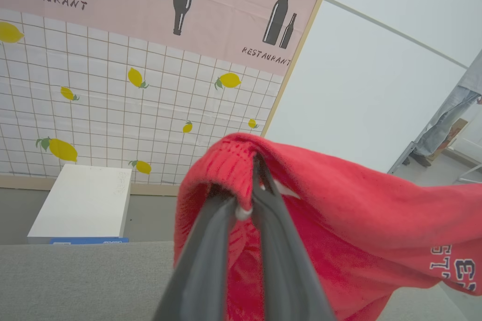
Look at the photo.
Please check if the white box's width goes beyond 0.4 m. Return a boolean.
false
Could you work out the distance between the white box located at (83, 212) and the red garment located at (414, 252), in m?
0.759
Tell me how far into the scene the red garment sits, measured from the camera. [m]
0.168
